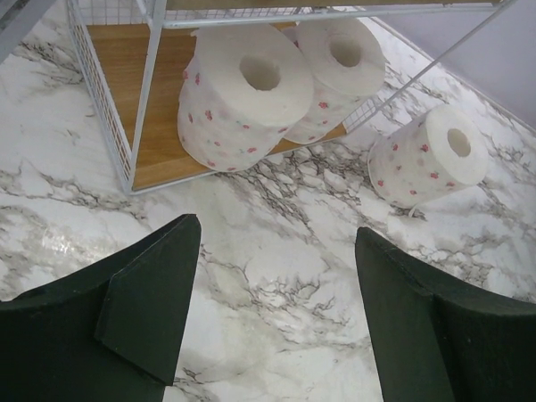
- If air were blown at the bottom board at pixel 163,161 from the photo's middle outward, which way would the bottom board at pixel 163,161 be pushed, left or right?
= left
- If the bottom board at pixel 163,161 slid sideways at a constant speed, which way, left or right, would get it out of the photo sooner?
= left
